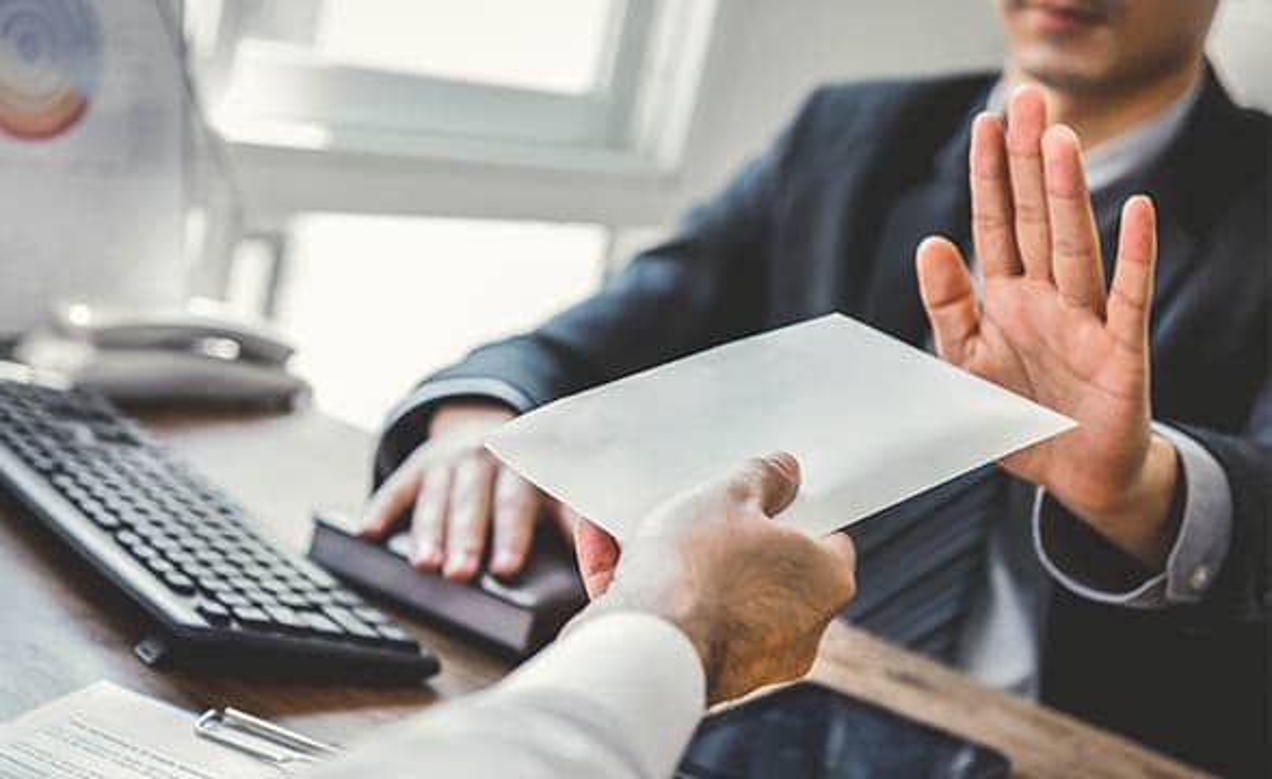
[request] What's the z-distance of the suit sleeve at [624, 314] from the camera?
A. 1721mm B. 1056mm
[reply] A
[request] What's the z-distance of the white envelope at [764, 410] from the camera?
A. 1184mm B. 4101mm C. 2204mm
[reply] A
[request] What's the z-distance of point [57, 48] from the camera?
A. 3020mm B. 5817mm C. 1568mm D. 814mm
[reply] C
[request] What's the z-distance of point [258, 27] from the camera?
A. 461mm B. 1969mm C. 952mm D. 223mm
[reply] B
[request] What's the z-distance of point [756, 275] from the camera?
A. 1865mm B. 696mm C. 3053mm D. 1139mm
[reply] A
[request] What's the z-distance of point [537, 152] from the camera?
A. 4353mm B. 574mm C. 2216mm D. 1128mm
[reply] C
